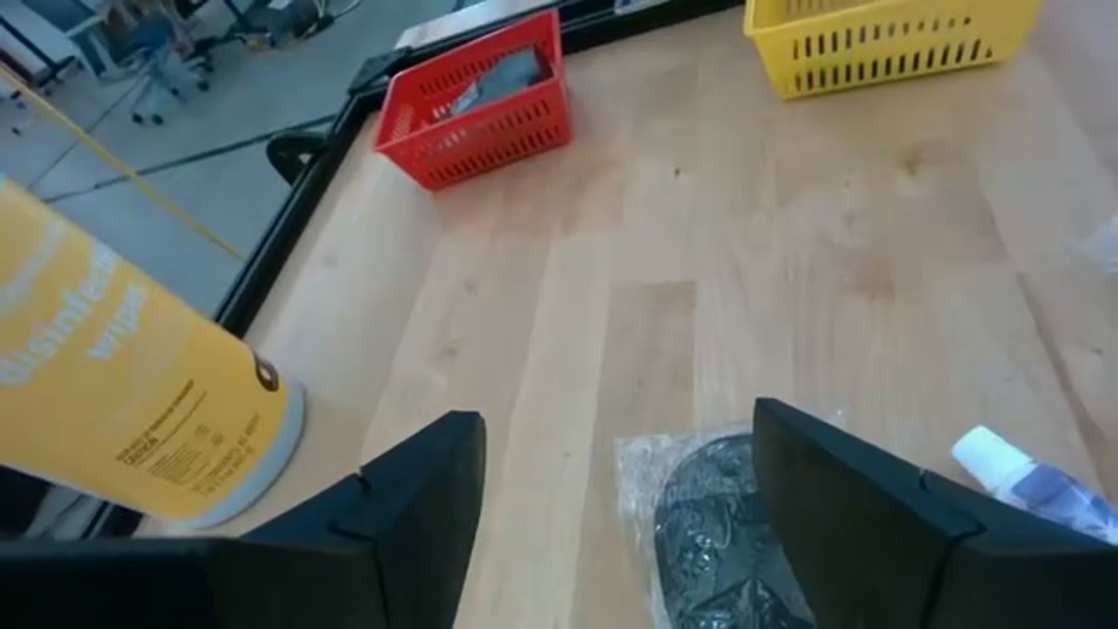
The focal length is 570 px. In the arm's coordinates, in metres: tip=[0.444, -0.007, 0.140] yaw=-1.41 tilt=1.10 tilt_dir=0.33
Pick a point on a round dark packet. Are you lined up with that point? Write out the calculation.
Round dark packet: pixel (725, 535)
Going straight down, the gripper lands at: (718, 610)
Offset right in the image ≈ 0.007 m
Offset up in the image ≈ 0.027 m
Image right, in the arm's axes = (cos(yaw), sin(yaw)) = (cos(-1.41), sin(-1.41)) = (0.160, -0.987)
Image up, in the arm's axes = (-sin(yaw), cos(yaw)) = (0.987, 0.160)
Move = offset right × image right + offset up × image up = 0.007 × (0.160, -0.987) + 0.027 × (0.987, 0.160) = (0.028, -0.003) m
Target = tip + move = (0.444, -0.007) + (0.028, -0.003) = (0.472, -0.010) m
Length of the move = √(0.028² + (-0.003)²) = 0.028 m
Lined up (within 0.02 m)? 0.028 ≥ 0.02, so no
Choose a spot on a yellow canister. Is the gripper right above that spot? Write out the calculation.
Yellow canister: pixel (121, 402)
Going straight down, the gripper lands at: (718, 610)
Offset right in the image ≈ -0.244 m
Offset up in the image ≈ 0.087 m
Image right, in the arm's axes = (cos(yaw), sin(yaw)) = (cos(-1.41), sin(-1.41)) = (0.160, -0.987)
Image up, in the arm's axes = (-sin(yaw), cos(yaw)) = (0.987, 0.160)
Move = offset right × image right + offset up × image up = -0.244 × (0.160, -0.987) + 0.087 × (0.987, 0.160) = (0.047, 0.255) m
Target = tip + move = (0.444, -0.007) + (0.047, 0.255) = (0.491, 0.248) m
Length of the move = √(0.047² + 0.255²) = 0.259 m
Lined up (within 0.02 m)? 0.259 ≥ 0.02, so no
